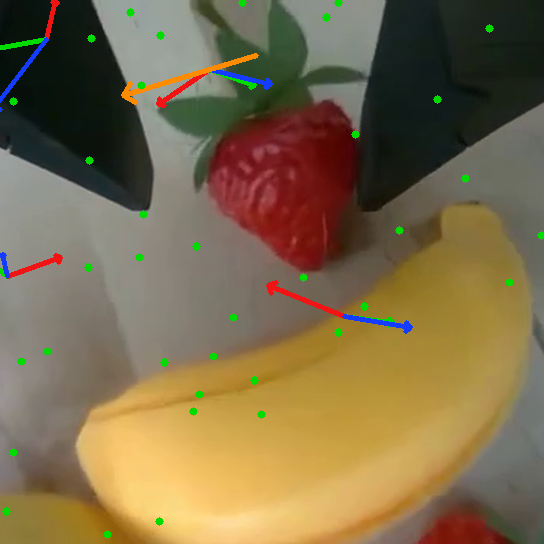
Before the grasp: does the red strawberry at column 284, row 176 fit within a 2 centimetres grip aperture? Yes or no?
no

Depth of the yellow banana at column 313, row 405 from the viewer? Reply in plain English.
The estimated depth of the yellow banana at column 313, row 405 from the camera is 8.3 centimetres.

